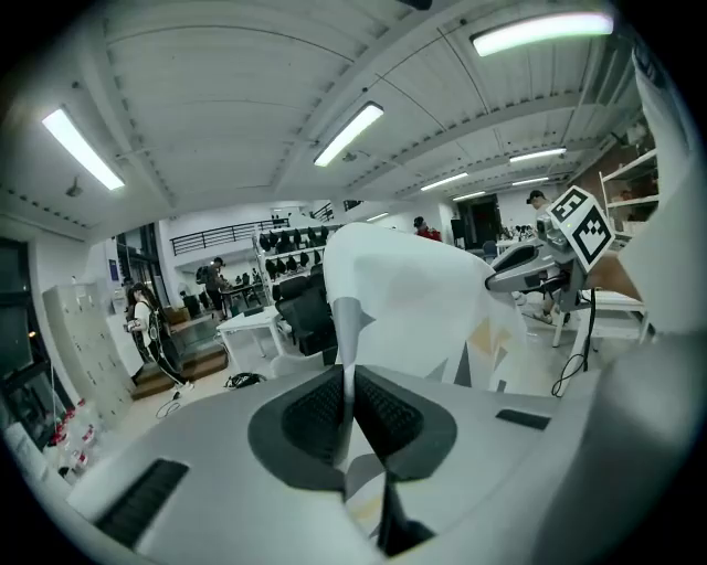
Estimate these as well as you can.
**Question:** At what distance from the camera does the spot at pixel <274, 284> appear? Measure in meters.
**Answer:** 2.643m

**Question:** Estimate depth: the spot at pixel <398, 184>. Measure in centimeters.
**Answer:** 447.9cm

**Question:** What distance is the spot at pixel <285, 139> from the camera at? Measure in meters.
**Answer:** 1.601m

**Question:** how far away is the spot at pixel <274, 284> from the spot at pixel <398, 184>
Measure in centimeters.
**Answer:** 441.5cm

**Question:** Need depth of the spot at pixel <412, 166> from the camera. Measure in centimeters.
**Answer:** 332.7cm

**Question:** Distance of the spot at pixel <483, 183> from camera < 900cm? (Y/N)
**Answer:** Y

